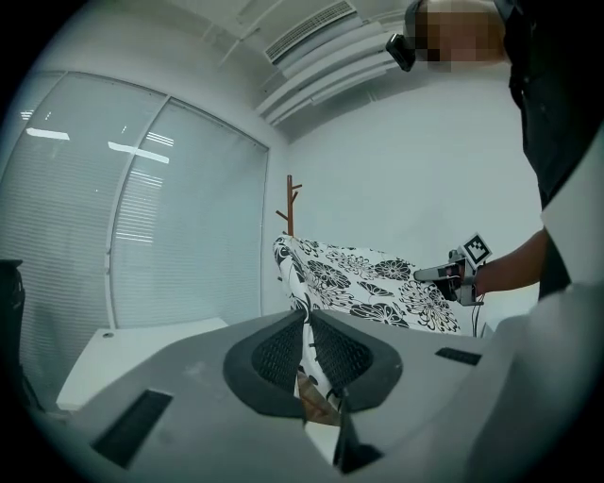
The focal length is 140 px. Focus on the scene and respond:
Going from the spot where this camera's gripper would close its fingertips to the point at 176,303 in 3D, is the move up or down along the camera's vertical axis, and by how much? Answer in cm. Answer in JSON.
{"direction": "down", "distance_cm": 36.2}

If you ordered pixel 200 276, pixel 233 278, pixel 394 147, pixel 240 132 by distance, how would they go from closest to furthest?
pixel 394 147
pixel 200 276
pixel 233 278
pixel 240 132

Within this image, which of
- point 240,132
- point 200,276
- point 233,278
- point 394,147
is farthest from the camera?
point 240,132

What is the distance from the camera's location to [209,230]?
100.2cm

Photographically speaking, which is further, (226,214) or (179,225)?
(226,214)

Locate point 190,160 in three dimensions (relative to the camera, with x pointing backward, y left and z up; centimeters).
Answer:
(-95.1, 98.8, 69.8)

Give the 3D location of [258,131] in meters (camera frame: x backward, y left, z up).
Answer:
(-1.382, 0.529, 1.275)

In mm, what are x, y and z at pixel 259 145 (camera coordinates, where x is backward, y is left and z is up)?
(-1430, 514, 1100)

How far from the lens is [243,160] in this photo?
4.525 feet

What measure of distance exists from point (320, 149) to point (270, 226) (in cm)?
87.0

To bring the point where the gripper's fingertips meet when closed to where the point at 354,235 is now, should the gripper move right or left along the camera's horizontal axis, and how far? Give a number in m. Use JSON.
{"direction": "right", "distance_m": 0.363}

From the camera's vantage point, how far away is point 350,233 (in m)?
1.021

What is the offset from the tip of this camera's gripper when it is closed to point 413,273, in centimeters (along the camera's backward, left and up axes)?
(-19.2, -26.9, -2.9)

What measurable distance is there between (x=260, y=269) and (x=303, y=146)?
117.5 cm

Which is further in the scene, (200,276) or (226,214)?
(226,214)

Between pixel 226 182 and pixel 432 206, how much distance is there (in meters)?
1.629

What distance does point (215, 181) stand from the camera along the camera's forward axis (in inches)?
43.71

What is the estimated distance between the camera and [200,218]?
963 mm

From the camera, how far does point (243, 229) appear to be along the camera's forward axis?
4.048ft

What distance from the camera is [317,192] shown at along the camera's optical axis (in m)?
1.128

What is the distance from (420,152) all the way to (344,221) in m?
0.698

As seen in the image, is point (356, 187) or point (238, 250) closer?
point (356, 187)

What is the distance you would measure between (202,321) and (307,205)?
121.7 centimetres

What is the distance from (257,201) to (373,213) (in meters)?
1.094

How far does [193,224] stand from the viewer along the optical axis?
0.915m

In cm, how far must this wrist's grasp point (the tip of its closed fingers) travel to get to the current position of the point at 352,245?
98.1

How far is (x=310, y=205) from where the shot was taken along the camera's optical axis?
3.892 feet
